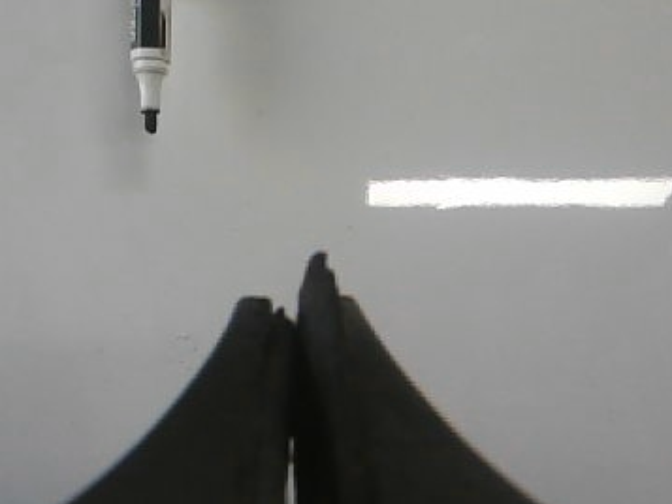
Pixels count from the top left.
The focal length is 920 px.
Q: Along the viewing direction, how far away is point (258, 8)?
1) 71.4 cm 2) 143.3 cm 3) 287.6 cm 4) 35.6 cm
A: 4) 35.6 cm
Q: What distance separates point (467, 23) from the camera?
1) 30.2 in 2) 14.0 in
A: 2) 14.0 in
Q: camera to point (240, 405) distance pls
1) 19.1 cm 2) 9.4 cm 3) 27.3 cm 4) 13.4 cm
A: 2) 9.4 cm
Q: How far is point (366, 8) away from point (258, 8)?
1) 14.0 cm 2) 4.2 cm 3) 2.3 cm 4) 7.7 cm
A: 2) 4.2 cm
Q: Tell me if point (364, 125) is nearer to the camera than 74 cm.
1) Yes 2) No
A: 1) Yes
